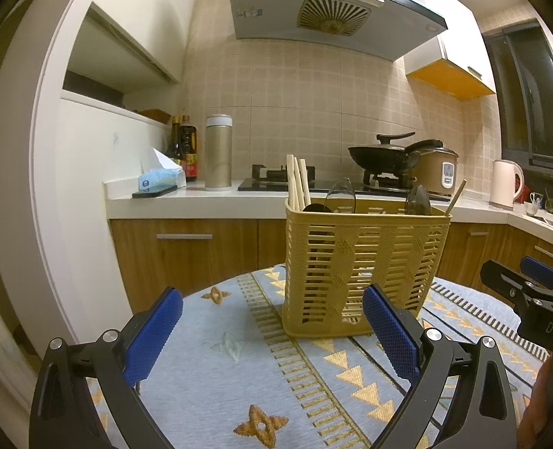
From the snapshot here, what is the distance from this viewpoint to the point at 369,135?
3.410ft

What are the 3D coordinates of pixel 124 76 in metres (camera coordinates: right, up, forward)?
(-0.649, 0.639, 0.644)

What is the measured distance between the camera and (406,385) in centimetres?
14.8

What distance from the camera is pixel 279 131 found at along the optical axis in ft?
3.299

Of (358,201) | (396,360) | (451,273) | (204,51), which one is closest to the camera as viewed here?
(396,360)

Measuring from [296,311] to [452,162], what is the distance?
3.610 ft

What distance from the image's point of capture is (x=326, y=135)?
3.371 feet

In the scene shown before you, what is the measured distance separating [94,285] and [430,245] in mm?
635

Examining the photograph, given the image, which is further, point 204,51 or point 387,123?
point 387,123

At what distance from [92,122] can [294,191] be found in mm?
505

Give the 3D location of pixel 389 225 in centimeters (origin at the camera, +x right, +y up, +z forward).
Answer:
(10.4, -0.1, 19.0)

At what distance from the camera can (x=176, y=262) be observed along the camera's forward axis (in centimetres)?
51.9

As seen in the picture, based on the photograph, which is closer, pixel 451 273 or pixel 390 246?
pixel 390 246

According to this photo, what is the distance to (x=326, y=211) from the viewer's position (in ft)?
0.743

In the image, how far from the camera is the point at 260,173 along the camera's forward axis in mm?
803

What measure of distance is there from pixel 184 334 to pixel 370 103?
124.5 cm

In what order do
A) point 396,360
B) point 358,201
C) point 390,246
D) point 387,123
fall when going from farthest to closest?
point 387,123, point 358,201, point 390,246, point 396,360

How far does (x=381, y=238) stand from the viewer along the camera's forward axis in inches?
7.63

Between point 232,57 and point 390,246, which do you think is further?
point 232,57

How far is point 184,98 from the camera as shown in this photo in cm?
91.7

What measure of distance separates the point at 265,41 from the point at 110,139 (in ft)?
2.990

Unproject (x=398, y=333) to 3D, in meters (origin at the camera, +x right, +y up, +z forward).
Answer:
(0.044, -0.039, 0.066)

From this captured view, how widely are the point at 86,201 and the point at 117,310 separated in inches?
12.11
